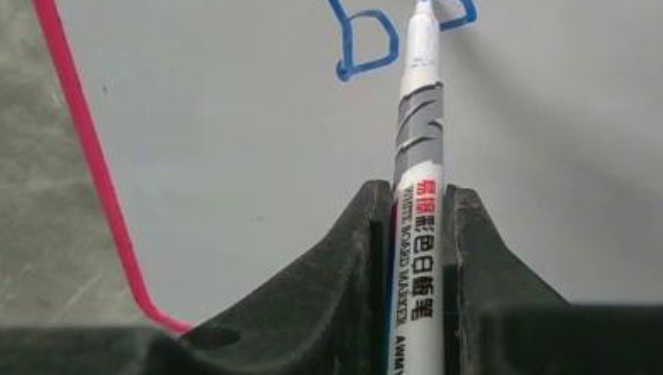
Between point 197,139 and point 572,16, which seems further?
point 197,139

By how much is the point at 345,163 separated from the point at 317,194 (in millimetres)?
18

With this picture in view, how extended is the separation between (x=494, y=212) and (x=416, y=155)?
10.4 cm

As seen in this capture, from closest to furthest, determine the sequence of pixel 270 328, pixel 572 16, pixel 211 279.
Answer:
pixel 270 328 → pixel 572 16 → pixel 211 279

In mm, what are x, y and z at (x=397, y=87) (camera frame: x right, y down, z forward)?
(19, -29, 209)

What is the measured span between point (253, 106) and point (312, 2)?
4.2cm

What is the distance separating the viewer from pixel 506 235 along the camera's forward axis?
9.68 inches

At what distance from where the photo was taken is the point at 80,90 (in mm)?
229

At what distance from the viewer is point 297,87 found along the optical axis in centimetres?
21.5

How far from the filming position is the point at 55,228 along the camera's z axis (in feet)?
1.150

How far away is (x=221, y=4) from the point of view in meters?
0.198

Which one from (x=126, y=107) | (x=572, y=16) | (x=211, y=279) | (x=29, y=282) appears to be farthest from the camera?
(x=29, y=282)

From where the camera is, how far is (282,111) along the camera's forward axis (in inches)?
8.73

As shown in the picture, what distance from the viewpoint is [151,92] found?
0.225 m

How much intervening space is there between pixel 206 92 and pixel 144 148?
34mm

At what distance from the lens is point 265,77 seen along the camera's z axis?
0.214 metres

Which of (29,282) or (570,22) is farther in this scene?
(29,282)

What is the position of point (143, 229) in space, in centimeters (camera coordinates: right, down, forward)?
(-6.4, 1.4, 27.2)

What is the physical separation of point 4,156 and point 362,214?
10.79 inches

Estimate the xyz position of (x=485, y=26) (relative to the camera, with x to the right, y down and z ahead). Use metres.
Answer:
(0.041, -0.043, 0.189)

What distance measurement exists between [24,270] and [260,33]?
20.1 cm

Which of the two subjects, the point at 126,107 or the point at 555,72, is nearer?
the point at 555,72

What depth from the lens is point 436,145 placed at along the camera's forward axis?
0.145m
